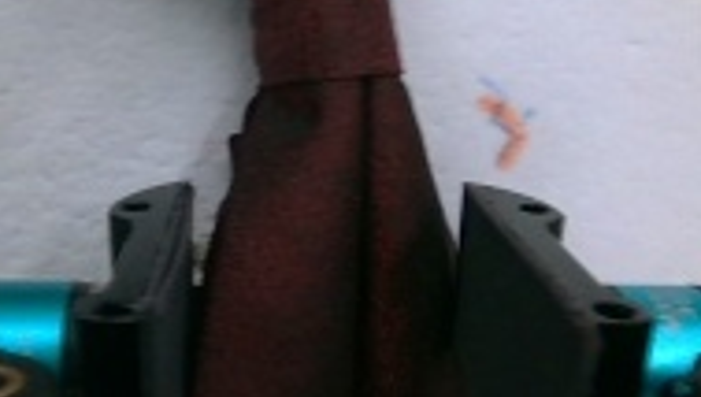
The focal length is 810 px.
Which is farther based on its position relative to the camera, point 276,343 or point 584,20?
point 584,20

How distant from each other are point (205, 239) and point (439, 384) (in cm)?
3.4

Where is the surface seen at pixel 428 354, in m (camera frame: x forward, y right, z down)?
(0.098, 0.009, 0.019)

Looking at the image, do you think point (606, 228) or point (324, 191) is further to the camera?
point (606, 228)

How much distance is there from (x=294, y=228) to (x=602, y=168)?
5.6 cm

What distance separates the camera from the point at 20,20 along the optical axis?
4.29 inches

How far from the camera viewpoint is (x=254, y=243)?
0.092 m

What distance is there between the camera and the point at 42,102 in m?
0.110

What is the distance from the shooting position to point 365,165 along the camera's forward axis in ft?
0.308

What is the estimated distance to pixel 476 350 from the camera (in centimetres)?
9.2

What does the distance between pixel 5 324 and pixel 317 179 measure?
3.7 cm

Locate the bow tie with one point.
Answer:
[324,324]

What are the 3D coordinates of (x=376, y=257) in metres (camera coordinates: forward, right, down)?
(0.095, 0.003, 0.007)

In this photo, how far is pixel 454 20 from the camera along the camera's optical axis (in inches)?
4.80

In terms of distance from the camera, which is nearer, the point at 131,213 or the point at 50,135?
the point at 131,213

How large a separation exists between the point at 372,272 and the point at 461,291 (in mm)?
11

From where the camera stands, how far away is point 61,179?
11.0 centimetres

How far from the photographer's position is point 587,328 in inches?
2.77
